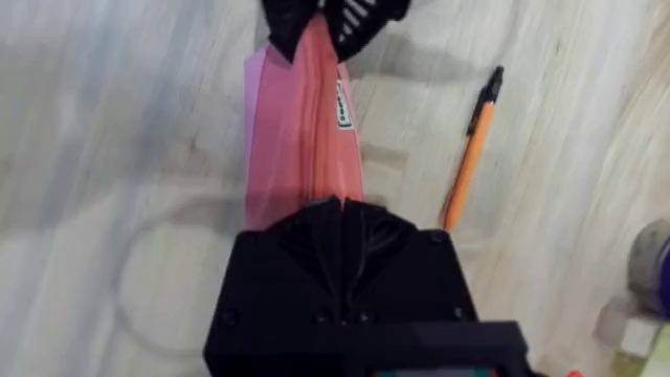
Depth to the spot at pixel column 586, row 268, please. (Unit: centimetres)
35.6 cm
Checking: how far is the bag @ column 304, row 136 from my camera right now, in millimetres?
224 mm
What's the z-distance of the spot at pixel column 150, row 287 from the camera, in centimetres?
29.3 cm
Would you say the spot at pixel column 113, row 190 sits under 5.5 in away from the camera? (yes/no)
no
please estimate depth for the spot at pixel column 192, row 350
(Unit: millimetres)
301 mm
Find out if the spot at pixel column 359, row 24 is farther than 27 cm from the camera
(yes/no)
no
